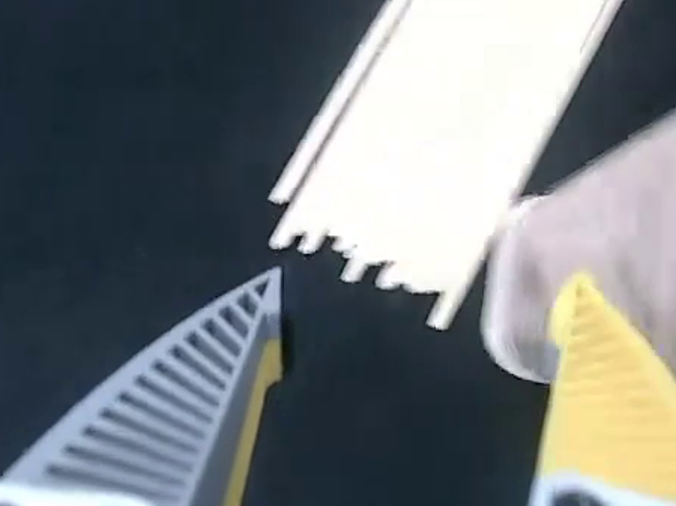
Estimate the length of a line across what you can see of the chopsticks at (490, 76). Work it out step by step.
Physical size ~ 8.8 cm
Opposite edges: (377, 16), (561, 114)
Apparent size = sqrt((561 - 377)**2 + (114 - 16)**2) = 208 px
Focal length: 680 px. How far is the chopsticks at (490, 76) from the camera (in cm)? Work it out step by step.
Depth = focal length * physical size / apparent size = 680 * 8.8 / 208 = 28.8 cm
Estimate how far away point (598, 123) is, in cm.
28.5
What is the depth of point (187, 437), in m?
0.089
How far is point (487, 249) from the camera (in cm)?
27.7
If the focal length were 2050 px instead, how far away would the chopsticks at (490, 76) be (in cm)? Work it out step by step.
Depth = focal length * physical size / apparent size = 2050 * 8.8 / 208 = 86.7 cm
